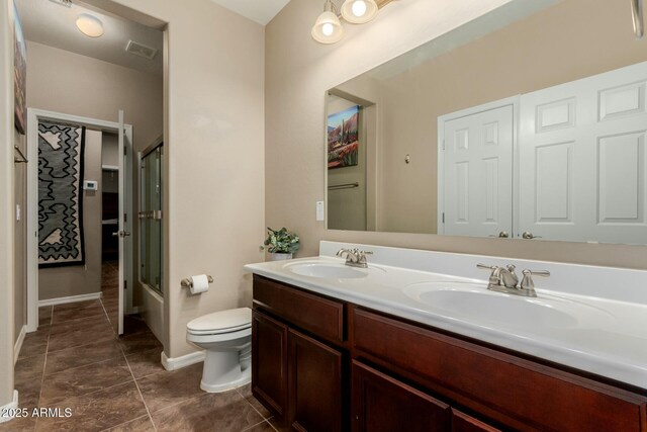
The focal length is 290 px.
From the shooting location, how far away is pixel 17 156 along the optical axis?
224 centimetres

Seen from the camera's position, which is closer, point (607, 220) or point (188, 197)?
point (607, 220)

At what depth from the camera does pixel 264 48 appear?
264 cm

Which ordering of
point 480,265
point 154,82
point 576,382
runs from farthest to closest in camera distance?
point 154,82, point 480,265, point 576,382

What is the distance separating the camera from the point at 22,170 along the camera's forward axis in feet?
8.82

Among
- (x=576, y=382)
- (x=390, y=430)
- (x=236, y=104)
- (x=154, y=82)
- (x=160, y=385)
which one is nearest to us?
(x=576, y=382)

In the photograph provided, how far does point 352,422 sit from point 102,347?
2446 mm

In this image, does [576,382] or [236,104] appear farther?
[236,104]

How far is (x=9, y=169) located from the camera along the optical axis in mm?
1607

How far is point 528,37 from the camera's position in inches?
45.0

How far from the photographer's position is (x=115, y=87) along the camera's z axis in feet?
11.1

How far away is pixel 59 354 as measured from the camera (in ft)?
7.68

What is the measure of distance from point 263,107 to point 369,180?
141 cm

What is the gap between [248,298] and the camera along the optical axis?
8.36 ft

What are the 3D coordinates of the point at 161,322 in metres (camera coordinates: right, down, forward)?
(-1.38, 0.91, 2.51)

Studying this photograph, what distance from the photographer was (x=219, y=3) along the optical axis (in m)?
2.34

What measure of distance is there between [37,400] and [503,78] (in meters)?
3.01

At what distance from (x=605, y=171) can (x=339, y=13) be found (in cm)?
169

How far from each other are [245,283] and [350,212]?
122 centimetres

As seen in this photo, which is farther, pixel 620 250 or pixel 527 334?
pixel 620 250

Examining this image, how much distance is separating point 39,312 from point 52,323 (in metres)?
0.55

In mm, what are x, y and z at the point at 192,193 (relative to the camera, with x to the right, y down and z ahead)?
(-994, -169, 2234)

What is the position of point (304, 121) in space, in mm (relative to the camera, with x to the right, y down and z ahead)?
(-141, -709, 2221)
